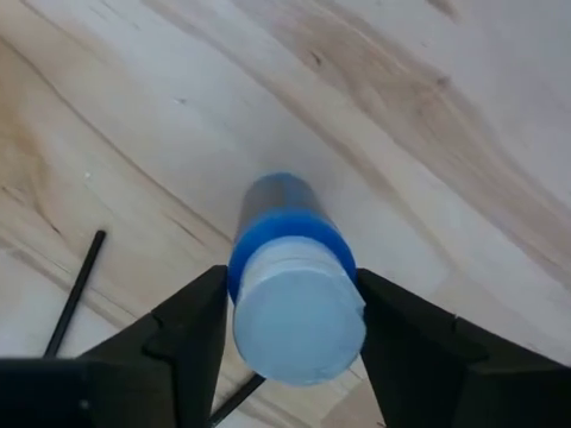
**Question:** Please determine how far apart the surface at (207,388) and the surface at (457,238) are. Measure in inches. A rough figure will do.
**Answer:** 6in

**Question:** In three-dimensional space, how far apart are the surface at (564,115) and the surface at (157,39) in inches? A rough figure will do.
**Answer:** 7in

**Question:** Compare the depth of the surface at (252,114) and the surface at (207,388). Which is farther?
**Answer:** the surface at (252,114)

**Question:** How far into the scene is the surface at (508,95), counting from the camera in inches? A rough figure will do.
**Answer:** 7in

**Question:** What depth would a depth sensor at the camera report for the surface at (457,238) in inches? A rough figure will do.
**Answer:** 7in

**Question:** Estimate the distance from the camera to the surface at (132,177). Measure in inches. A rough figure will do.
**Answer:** 7in

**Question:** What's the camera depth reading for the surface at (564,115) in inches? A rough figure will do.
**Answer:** 7in

